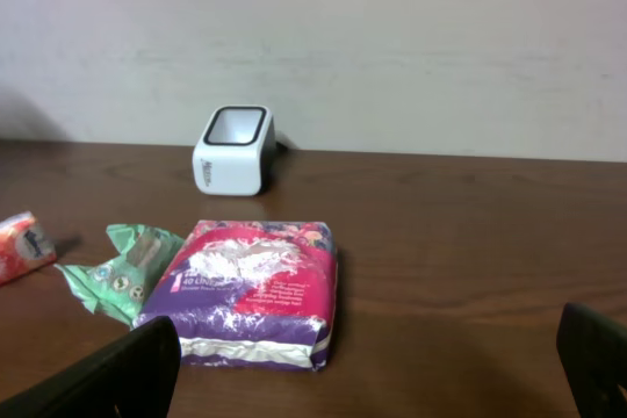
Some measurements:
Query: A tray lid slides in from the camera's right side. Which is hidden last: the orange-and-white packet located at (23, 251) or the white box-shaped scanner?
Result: The orange-and-white packet.
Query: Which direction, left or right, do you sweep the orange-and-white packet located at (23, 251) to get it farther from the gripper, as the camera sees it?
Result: Left.
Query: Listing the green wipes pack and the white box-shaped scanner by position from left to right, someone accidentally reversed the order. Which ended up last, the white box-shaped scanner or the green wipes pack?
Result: The green wipes pack.
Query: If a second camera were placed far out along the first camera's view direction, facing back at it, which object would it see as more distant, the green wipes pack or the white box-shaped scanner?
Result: The green wipes pack.
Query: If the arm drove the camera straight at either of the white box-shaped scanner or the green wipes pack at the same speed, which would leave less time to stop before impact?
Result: The green wipes pack.
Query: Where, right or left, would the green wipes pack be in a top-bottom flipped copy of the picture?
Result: Left.
